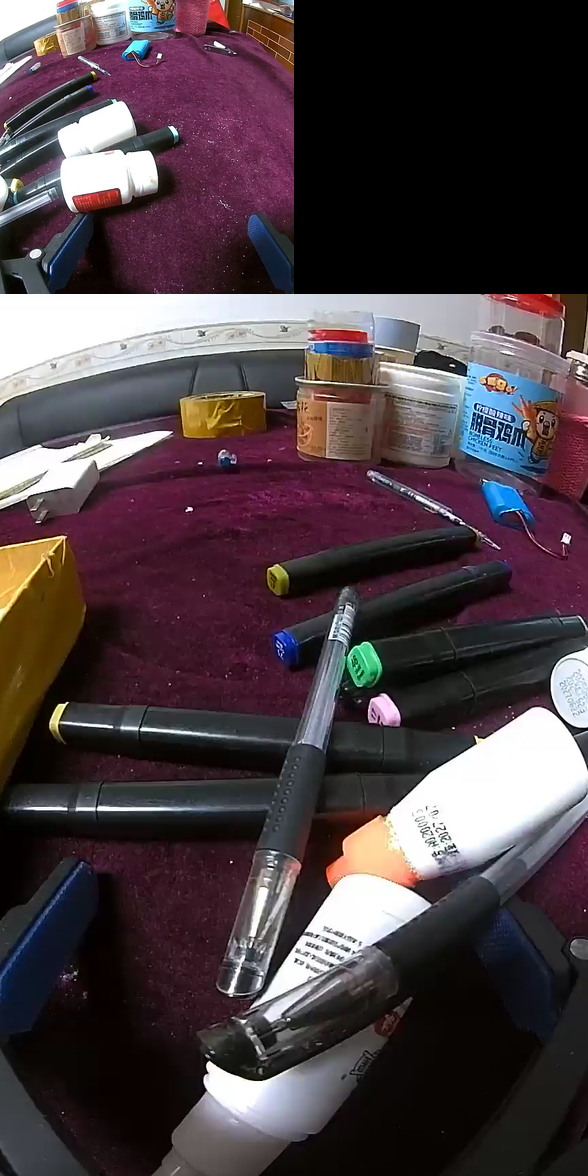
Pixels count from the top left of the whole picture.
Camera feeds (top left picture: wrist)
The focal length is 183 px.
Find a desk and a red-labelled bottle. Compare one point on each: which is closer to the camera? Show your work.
Desk: pixel (242, 140), depth: about 15.5 cm
Red-labelled bottle: pixel (108, 182), depth: about 9.5 cm
Compare the depths: 9.5 < 15.5
Closer: red-labelled bottle
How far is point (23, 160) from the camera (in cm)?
12.7
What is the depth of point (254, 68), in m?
0.247
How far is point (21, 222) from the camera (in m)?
0.106
